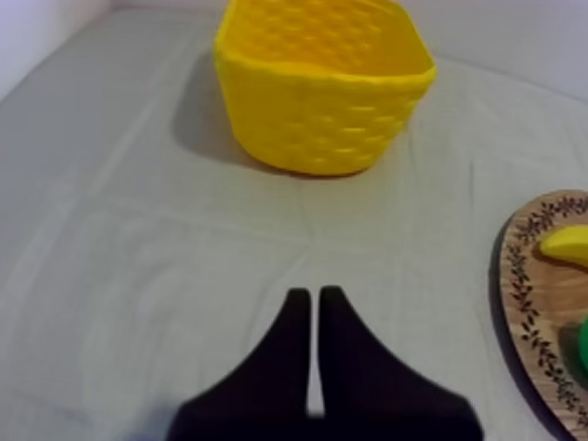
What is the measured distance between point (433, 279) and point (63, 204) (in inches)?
13.12

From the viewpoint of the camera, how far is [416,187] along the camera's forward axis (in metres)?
0.450

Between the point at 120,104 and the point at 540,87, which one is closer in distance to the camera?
the point at 120,104

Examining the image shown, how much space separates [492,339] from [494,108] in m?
0.393

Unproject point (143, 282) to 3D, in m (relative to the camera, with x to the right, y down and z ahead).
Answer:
(-0.115, 0.047, 0.334)

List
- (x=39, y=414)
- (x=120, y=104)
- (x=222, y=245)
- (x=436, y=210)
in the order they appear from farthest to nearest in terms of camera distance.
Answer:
(x=120, y=104)
(x=436, y=210)
(x=222, y=245)
(x=39, y=414)

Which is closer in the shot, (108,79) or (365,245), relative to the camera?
(365,245)

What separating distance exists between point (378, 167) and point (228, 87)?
0.182 meters

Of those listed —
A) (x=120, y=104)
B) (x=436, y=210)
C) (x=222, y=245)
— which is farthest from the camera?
(x=120, y=104)

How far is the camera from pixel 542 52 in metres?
0.626

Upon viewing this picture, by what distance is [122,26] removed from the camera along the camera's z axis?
637 millimetres

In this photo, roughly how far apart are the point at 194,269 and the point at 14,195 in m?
0.204

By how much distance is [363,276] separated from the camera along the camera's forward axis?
36.2cm

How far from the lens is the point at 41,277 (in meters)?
0.322

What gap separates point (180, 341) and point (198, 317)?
24 millimetres

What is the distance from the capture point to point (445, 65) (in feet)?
2.212

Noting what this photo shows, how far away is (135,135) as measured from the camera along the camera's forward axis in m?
0.454

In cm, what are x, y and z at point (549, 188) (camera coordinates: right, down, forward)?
(30.0, -3.8, 47.2)

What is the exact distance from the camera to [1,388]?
0.253 metres

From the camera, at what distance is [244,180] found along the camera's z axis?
425 mm

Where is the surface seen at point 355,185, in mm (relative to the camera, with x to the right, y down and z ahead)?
(59, -34, 441)

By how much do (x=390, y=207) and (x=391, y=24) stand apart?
8.59 inches
